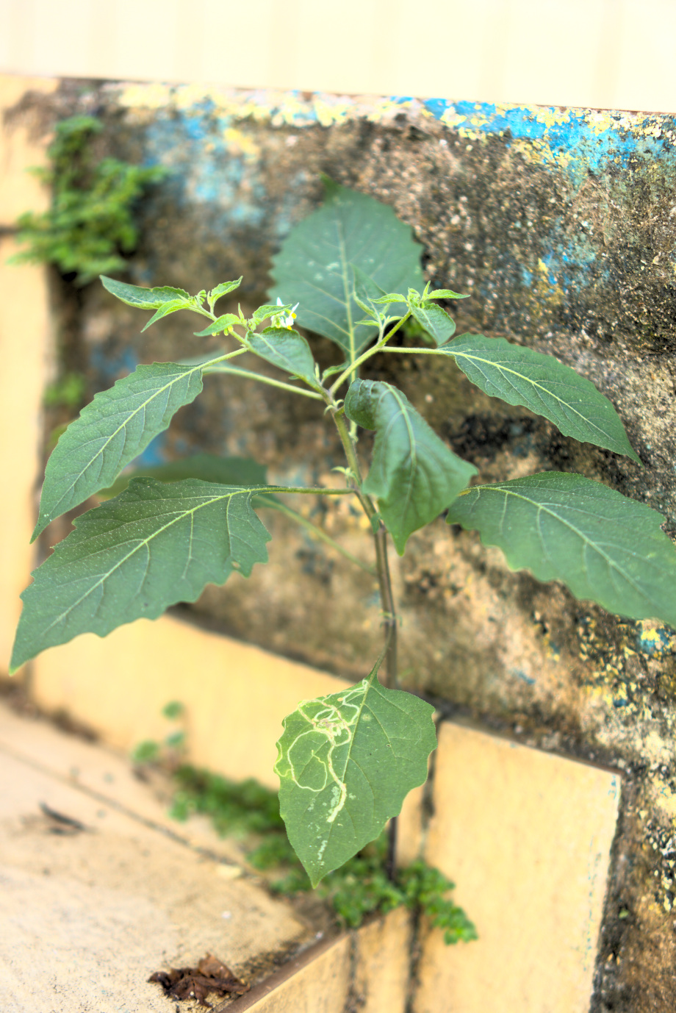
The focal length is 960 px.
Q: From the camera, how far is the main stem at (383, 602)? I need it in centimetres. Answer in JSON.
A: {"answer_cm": 38.9}
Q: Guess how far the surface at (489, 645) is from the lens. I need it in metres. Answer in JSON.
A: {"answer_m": 0.435}
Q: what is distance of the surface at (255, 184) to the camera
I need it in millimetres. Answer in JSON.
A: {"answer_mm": 476}
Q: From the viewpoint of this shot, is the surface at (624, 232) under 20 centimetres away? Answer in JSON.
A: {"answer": false}
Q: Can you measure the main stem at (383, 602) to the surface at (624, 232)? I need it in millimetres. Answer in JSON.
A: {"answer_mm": 175}
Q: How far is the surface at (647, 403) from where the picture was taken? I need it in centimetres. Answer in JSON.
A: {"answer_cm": 38.0}
